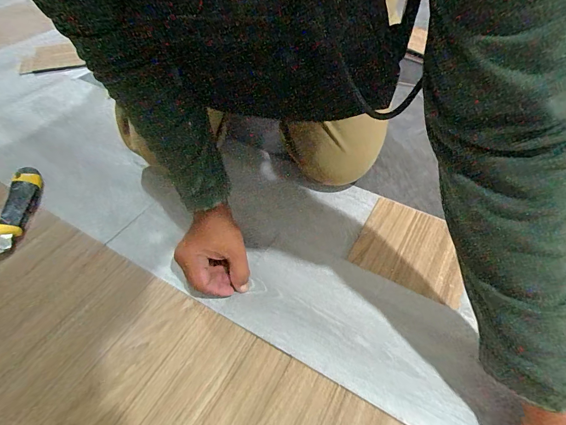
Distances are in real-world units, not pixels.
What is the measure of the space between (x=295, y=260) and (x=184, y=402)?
21.3cm

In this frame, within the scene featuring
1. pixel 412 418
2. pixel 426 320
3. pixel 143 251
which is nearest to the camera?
pixel 412 418

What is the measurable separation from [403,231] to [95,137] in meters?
0.585

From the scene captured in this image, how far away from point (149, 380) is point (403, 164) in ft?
1.700

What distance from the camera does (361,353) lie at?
14.54 inches

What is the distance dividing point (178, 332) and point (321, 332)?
0.170m

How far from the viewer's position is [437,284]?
0.435m

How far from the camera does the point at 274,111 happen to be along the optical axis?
0.419 m

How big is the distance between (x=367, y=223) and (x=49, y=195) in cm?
49.8

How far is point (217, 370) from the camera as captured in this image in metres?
0.364

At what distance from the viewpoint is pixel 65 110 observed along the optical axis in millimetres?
718

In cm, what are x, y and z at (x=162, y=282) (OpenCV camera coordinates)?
(-15.8, 9.3, 43.2)

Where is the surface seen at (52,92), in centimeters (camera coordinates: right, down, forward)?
(-53.4, -27.4, 77.0)

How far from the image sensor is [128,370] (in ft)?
1.177

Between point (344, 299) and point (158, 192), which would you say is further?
point (158, 192)

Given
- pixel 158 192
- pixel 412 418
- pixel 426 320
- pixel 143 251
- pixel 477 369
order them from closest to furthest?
pixel 412 418 → pixel 477 369 → pixel 426 320 → pixel 143 251 → pixel 158 192

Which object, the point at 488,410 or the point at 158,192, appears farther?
the point at 158,192

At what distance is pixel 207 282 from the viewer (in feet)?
1.287

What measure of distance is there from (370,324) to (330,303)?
2.10 inches

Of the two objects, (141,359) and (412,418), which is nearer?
(412,418)

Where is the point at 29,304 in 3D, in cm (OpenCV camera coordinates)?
(-31.6, 11.5, 40.6)

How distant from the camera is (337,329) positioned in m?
0.388

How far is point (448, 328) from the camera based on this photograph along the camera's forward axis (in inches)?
15.50
